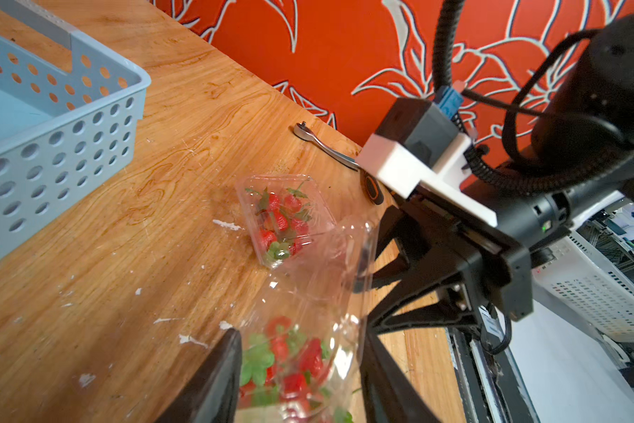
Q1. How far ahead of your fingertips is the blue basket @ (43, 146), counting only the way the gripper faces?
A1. The axial distance from the jaws to the blue basket is 0.065 meters.

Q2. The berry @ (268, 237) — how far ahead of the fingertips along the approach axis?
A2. To be level with the berry @ (268, 237), the gripper must still advance 0.126 meters.

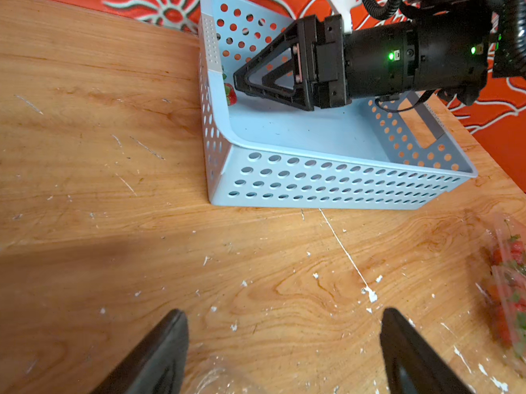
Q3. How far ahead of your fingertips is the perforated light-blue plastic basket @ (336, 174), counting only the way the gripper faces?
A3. The axial distance from the jaws to the perforated light-blue plastic basket is 0.134 meters.

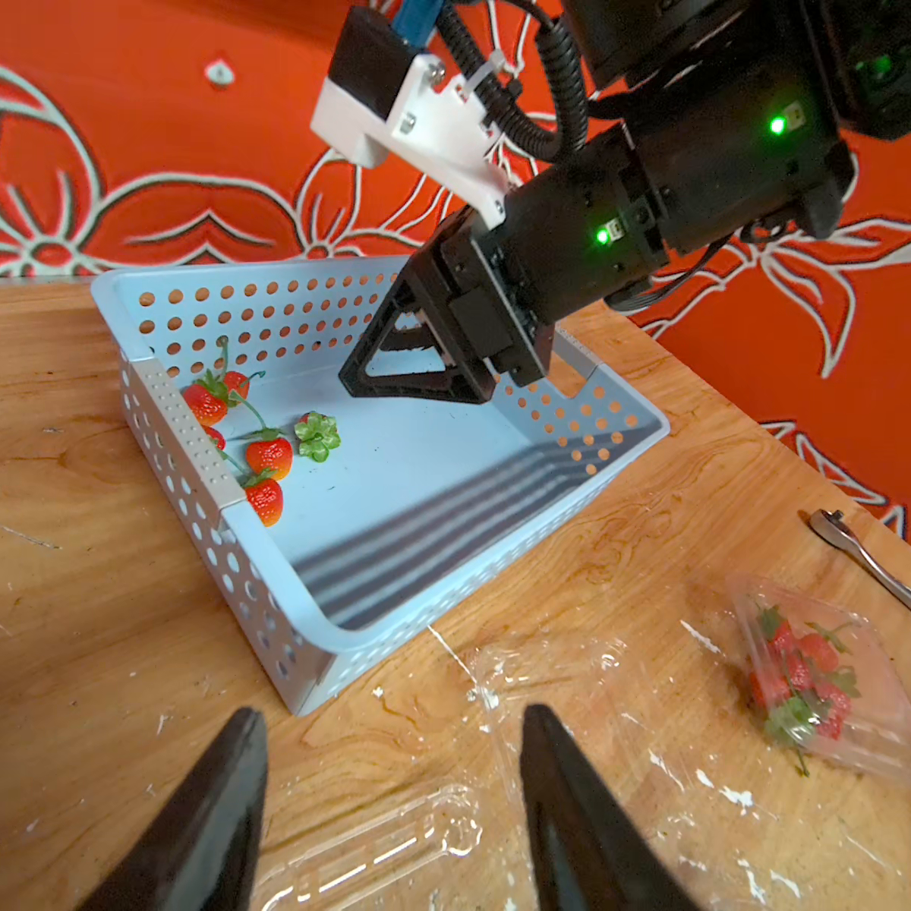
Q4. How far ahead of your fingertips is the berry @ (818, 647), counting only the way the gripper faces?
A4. The axial distance from the jaws to the berry @ (818, 647) is 0.156 meters.

